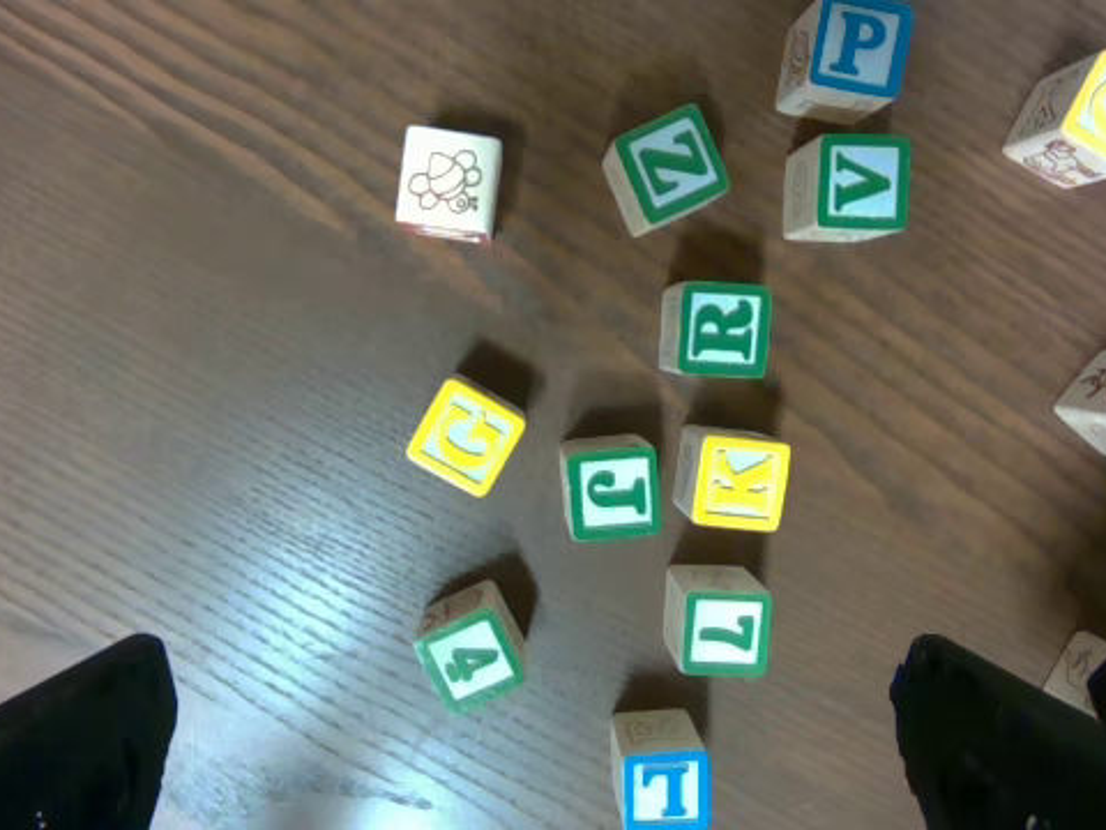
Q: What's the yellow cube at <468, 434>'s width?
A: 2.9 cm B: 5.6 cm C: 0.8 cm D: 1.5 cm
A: A
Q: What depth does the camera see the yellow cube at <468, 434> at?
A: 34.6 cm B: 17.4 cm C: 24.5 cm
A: C
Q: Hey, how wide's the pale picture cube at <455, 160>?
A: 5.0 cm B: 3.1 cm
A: B
